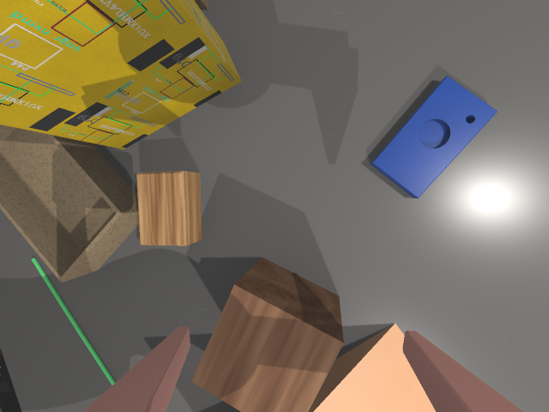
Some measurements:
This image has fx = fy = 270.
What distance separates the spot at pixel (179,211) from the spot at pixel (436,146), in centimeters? 17
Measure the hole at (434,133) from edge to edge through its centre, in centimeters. 2
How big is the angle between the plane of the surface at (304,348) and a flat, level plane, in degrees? 0
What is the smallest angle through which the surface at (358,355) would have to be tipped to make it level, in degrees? 89
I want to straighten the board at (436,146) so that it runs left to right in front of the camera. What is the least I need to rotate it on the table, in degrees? 51
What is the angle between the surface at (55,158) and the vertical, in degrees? 90
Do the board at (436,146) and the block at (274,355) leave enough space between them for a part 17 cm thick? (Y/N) N
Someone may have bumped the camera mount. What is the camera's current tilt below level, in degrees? 79
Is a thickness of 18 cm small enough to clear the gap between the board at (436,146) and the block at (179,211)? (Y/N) N
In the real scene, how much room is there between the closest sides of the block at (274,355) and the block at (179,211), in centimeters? 5
